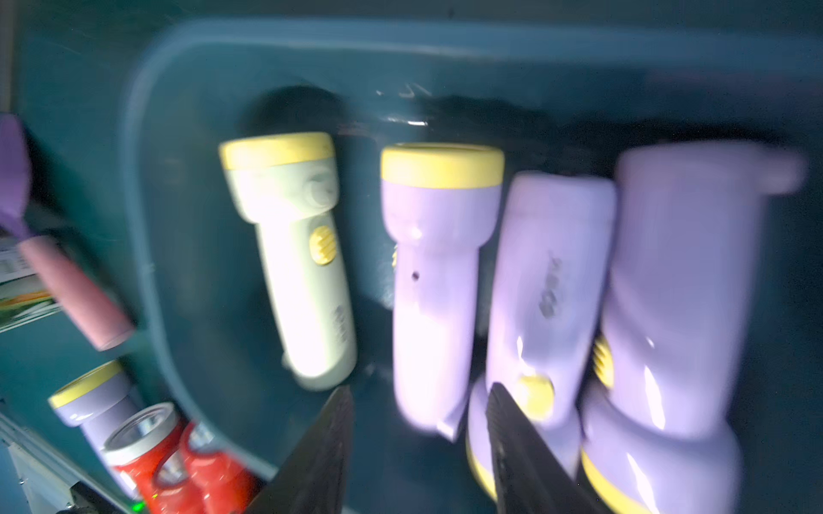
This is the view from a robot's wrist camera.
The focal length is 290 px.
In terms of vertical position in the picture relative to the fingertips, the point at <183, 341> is further up.
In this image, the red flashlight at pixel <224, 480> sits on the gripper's left.
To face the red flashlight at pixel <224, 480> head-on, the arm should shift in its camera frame down.
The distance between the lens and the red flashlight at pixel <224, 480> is 20.7 cm.
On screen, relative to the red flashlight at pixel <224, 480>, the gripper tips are higher.
